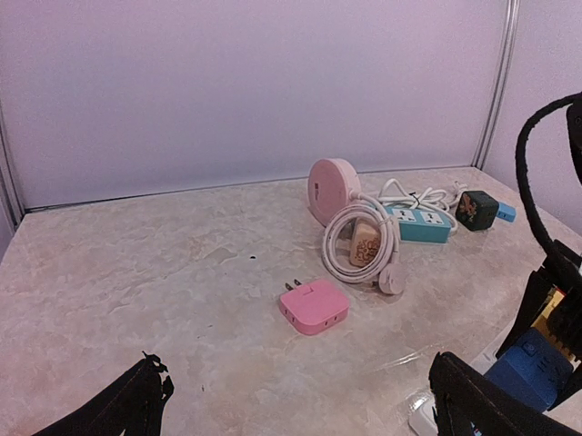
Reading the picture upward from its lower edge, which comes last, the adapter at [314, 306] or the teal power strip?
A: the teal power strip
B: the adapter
A: the teal power strip
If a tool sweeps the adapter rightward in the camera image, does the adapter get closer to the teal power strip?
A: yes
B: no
A: yes
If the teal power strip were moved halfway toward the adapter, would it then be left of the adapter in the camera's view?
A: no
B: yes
A: no
